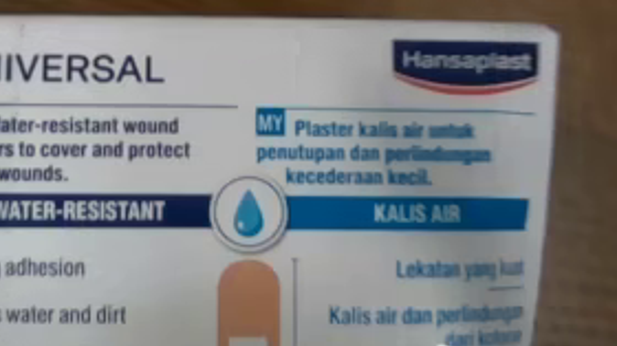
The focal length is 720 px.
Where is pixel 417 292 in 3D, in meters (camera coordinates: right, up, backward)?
(0.010, -0.012, -0.072)

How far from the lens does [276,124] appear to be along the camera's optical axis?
0.069 meters

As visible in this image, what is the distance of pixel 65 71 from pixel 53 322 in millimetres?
24

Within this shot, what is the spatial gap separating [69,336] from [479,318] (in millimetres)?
40

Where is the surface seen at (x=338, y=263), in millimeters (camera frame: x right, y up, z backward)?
(3, -9, -70)

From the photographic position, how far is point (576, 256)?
13.5 cm

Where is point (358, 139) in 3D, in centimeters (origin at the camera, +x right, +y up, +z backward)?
(0.4, 0.3, -7.1)

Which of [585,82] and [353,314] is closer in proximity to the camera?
[353,314]

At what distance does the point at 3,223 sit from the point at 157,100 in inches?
0.74

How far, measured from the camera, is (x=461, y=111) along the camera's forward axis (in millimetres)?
73

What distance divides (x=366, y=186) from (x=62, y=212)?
0.029 m

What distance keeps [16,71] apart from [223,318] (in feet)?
0.101

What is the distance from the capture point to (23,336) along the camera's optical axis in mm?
64

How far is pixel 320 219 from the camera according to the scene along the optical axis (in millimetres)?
70

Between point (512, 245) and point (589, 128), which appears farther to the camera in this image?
point (589, 128)

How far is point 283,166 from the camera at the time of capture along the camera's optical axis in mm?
69

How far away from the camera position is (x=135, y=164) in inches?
2.61

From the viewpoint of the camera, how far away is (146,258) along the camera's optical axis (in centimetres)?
6.6

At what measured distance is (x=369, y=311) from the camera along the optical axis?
71 millimetres

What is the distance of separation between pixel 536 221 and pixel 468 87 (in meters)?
0.015
